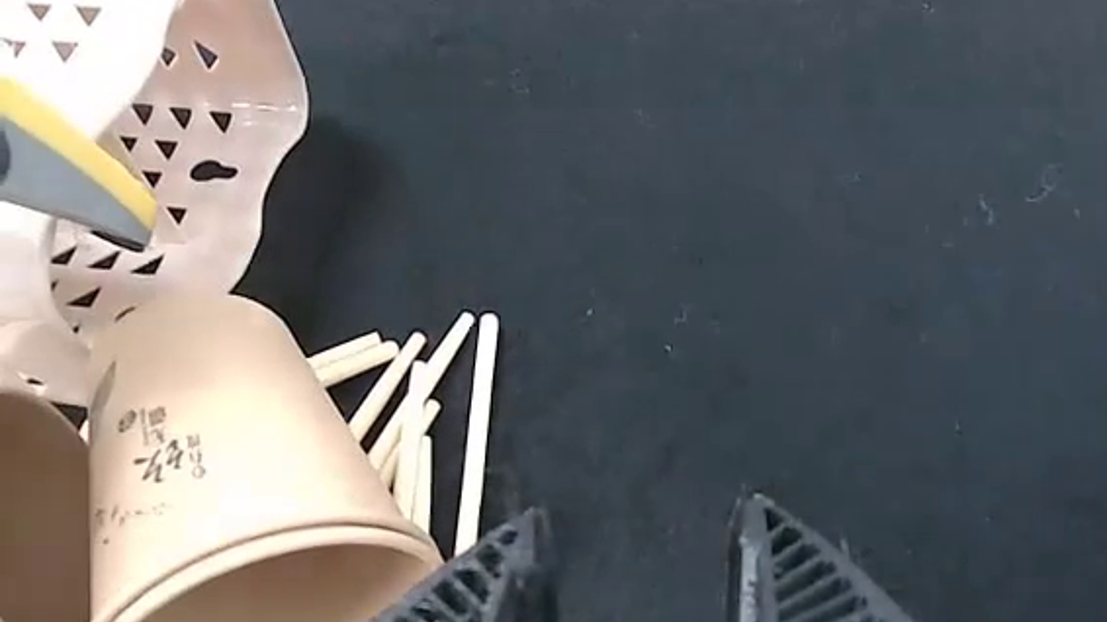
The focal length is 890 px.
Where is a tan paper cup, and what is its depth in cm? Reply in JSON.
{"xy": [249, 536], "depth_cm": 16.7}
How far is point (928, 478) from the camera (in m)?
0.252
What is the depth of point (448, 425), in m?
0.262
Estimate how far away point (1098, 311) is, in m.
0.277
